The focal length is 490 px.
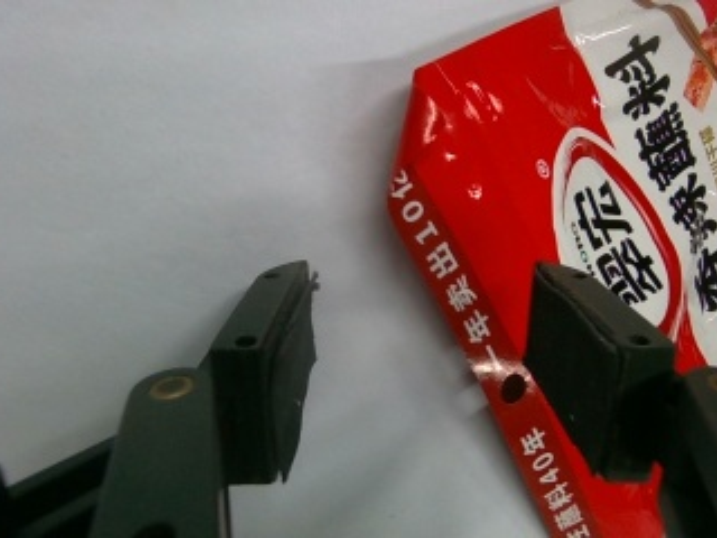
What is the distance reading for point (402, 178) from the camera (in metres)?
0.119

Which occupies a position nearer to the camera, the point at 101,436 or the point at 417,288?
the point at 101,436

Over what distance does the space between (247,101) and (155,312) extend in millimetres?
49

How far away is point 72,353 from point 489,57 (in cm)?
12.8

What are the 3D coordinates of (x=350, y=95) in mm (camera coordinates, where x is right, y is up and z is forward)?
(-2, 43, 121)

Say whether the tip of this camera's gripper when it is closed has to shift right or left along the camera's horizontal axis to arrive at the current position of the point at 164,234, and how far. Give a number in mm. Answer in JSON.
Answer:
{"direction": "left", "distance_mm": 52}

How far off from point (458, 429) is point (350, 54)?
0.105m

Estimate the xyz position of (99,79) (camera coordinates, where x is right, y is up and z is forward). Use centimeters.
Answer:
(-5.0, 3.6, 9.5)

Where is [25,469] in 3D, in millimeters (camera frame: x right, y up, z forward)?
(-61, -37, 90)

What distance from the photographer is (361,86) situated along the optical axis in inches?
4.85

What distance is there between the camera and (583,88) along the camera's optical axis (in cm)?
15.9

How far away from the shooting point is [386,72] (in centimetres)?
12.7

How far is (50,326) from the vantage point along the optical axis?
9.1 centimetres

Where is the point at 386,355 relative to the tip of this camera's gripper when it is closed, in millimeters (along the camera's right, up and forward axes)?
(-6, -15, 12)

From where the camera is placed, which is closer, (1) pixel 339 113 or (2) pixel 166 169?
(2) pixel 166 169

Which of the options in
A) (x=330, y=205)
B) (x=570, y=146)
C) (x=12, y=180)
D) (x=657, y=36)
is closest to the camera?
(x=12, y=180)

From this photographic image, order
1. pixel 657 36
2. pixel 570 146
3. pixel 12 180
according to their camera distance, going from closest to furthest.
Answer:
pixel 12 180 < pixel 570 146 < pixel 657 36

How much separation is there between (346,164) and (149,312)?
5.7 cm

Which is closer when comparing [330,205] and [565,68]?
[330,205]

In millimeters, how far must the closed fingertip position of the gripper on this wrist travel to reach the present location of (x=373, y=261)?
18

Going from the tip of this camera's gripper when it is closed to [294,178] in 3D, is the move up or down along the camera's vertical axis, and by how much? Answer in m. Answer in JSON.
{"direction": "up", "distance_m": 0.029}

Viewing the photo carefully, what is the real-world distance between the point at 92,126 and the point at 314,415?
77 millimetres

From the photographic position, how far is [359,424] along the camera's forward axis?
12.1cm

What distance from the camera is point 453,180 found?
12.4cm

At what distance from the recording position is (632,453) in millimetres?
73

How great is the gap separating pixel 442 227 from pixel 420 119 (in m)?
0.027

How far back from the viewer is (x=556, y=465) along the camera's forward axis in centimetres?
13.5
